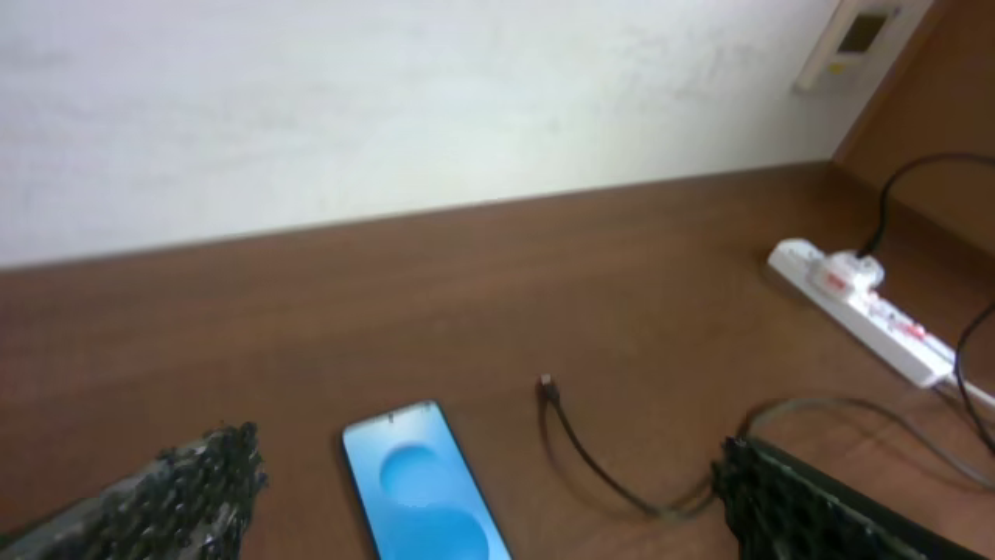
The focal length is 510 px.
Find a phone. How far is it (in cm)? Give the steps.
Location: (429, 521)
Endpoints: (366, 513), (472, 478)
Size in the image = √((472 - 366)² + (513 - 478)²) = 112 px
Real size ≈ 7.2 cm
Distance from the camera = focal length · real size / size in the image = 510 · 7.2 / 112 = 32.8 cm
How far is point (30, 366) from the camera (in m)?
0.359
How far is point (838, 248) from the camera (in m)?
0.689
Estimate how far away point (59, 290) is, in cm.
41.1
